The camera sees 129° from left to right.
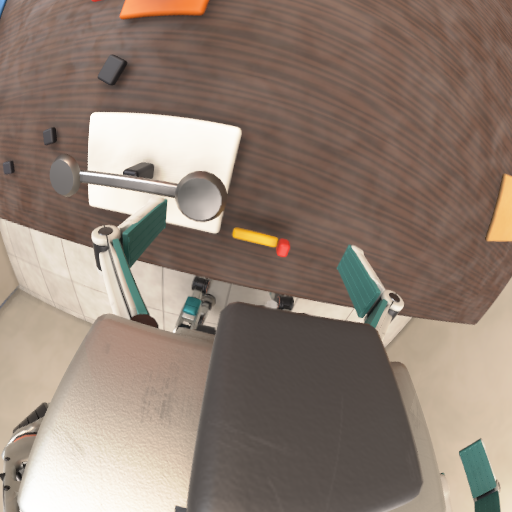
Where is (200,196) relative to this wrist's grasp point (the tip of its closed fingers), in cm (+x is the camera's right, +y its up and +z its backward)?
(-4.5, 3.0, 0.1)

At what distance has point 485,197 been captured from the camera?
0.211 m

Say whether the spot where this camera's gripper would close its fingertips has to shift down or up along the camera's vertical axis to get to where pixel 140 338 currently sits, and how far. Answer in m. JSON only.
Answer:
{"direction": "down", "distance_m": 0.036}

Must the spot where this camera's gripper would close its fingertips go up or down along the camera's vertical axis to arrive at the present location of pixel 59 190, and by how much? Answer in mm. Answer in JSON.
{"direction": "up", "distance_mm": 48}

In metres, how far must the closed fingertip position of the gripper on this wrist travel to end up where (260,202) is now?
0.082

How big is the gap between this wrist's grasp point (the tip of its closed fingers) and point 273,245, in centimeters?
7.2

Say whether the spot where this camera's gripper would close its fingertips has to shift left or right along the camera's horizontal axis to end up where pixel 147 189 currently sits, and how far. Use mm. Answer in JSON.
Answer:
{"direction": "left", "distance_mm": 93}

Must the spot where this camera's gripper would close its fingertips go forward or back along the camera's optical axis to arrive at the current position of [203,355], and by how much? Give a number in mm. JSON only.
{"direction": "back", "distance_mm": 124}

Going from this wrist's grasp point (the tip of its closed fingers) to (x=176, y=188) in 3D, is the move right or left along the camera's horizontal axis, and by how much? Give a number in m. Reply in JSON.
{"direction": "left", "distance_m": 0.066}

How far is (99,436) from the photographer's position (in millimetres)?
25

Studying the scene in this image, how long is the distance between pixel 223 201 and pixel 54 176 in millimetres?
175

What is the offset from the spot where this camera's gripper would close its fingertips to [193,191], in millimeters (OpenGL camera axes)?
(-50, 34, 3)

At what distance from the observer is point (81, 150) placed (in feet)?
0.668

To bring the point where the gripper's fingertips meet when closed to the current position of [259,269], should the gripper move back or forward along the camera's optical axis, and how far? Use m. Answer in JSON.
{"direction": "forward", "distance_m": 0.119}

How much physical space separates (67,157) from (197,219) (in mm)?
145

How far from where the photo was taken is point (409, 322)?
143.1cm

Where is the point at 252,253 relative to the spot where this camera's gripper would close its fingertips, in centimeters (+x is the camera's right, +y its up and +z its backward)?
(-0.6, -1.3, -10.6)

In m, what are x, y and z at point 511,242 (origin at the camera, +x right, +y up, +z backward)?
(0.509, 0.027, -0.245)

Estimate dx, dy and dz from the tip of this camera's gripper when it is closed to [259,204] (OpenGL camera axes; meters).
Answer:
(0.002, 0.040, -0.072)
